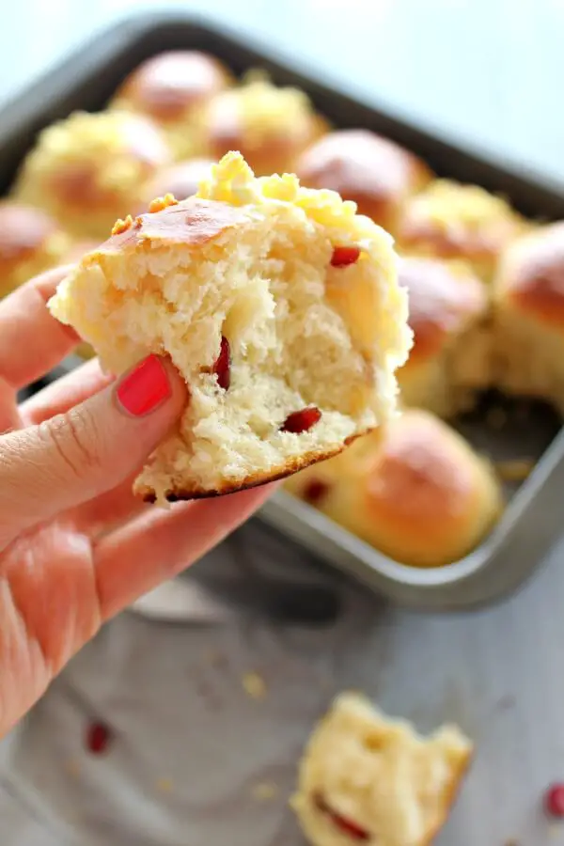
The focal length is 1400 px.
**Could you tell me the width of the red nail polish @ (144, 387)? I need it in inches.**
About 0.4 inches.

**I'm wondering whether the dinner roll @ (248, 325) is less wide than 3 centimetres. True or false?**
False.

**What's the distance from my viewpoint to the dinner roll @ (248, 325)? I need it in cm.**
About 27.7 centimetres.

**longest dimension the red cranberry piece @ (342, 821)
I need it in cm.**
About 1.8 centimetres.

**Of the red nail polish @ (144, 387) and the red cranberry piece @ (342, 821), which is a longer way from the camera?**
The red cranberry piece.

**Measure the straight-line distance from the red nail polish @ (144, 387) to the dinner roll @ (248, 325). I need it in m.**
About 0.026 metres.

